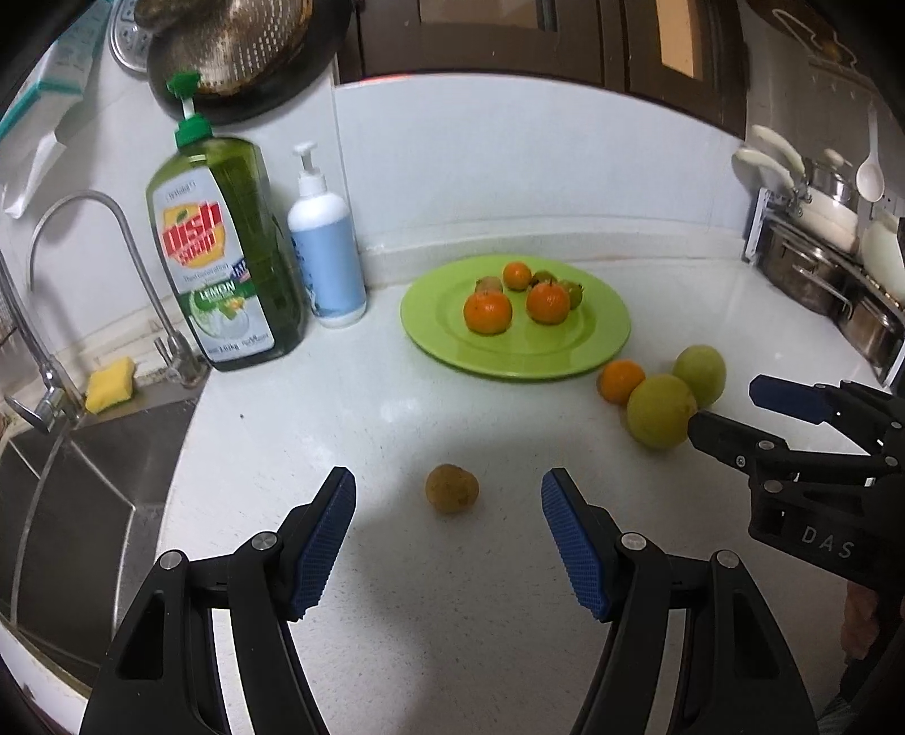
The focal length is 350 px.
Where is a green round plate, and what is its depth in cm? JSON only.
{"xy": [529, 350], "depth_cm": 28.8}
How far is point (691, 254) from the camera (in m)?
0.461
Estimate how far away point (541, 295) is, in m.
0.300
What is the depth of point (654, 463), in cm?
20.1
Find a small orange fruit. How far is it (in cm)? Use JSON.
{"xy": [488, 310], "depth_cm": 29.0}
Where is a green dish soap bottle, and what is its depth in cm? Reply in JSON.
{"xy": [231, 266], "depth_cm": 23.6}
